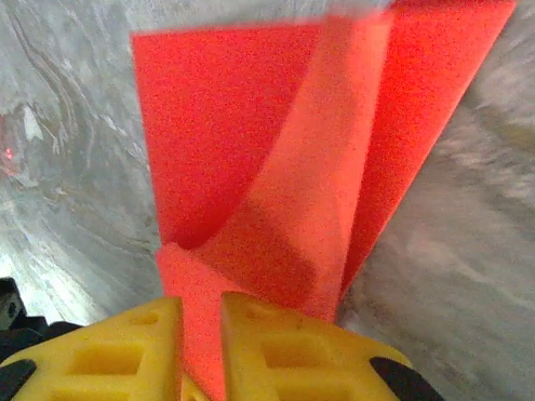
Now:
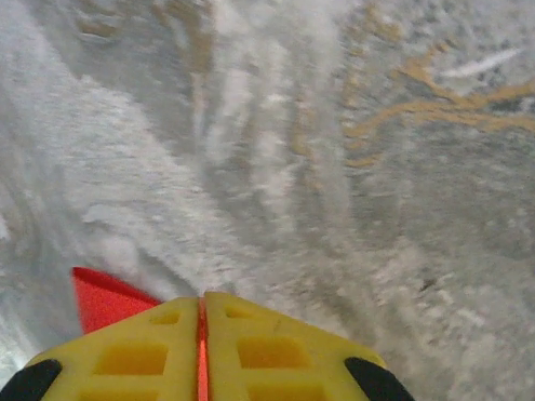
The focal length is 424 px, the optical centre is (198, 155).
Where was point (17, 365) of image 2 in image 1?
[56, 289]
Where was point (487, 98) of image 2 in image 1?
out of view
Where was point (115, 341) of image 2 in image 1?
on the gripper
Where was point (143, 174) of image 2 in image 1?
out of view
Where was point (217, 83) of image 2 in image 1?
out of view
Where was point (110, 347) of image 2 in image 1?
on the gripper
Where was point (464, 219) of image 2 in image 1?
out of view
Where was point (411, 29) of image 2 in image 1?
out of view
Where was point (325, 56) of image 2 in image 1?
out of view
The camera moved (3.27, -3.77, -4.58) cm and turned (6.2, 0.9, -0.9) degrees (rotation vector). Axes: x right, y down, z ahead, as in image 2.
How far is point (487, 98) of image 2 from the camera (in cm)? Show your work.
In image 1: out of view, so can't triangulate
Depth by eye ≈ 6.4 cm
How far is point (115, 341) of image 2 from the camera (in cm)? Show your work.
In image 1: it moves with the camera, so can't triangulate
Depth by eye ≈ 7.1 cm
